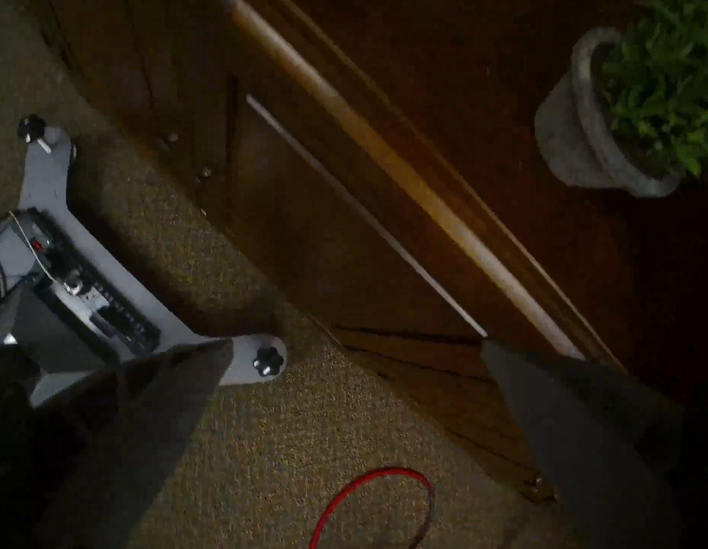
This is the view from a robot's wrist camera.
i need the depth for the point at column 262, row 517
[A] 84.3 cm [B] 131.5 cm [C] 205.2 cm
A

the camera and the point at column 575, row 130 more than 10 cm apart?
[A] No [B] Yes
B

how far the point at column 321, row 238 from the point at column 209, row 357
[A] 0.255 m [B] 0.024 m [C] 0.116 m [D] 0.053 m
A

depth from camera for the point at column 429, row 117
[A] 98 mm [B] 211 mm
B

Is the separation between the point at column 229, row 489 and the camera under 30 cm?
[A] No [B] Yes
A

